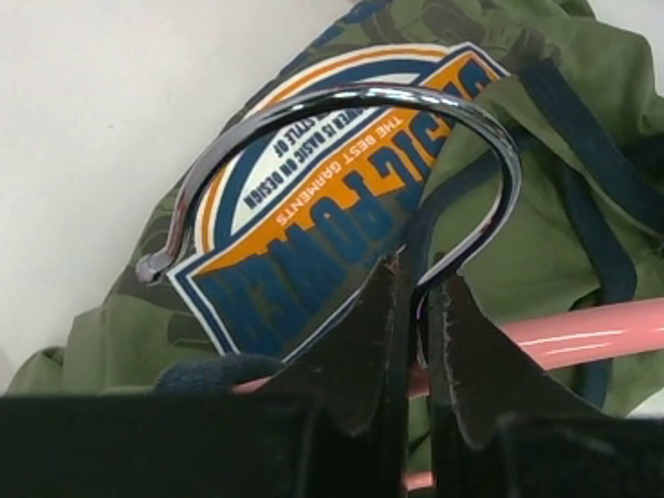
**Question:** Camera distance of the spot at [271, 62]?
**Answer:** The camera is 379 millimetres from the spot at [271, 62].

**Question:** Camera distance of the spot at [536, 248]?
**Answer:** The camera is 305 millimetres from the spot at [536, 248].

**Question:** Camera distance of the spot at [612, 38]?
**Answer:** The camera is 328 millimetres from the spot at [612, 38].

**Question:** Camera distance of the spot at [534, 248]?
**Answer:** The camera is 305 millimetres from the spot at [534, 248].

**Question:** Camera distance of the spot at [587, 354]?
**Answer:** The camera is 148 millimetres from the spot at [587, 354].

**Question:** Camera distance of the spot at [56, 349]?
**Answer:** The camera is 291 millimetres from the spot at [56, 349].

